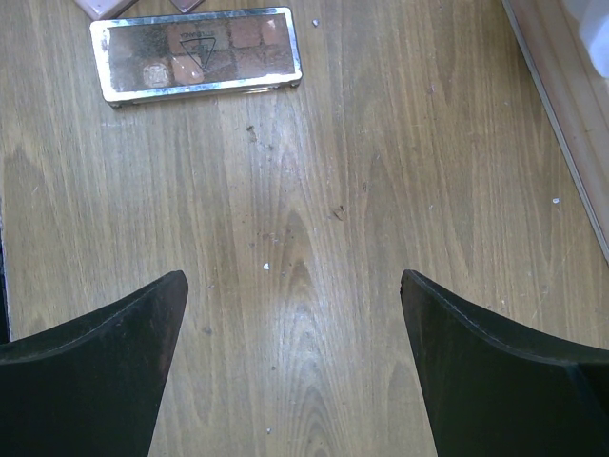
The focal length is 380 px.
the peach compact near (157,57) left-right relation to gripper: left
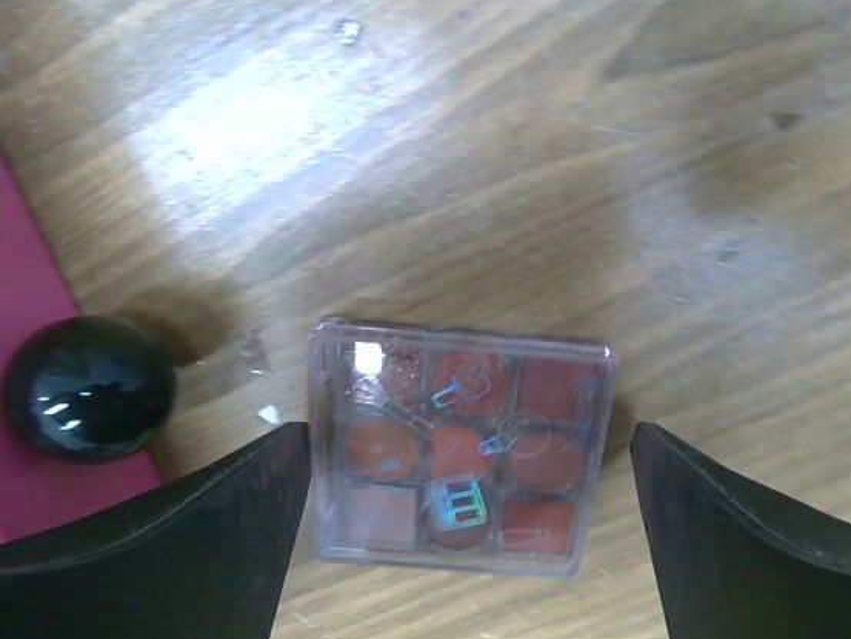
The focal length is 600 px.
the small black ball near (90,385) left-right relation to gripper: left
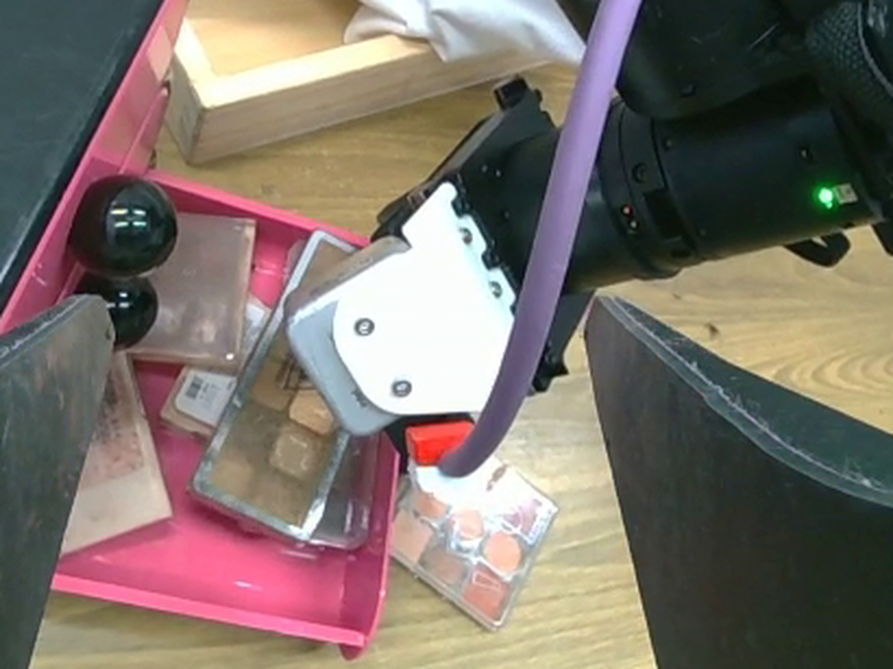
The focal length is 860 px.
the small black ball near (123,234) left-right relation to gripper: left
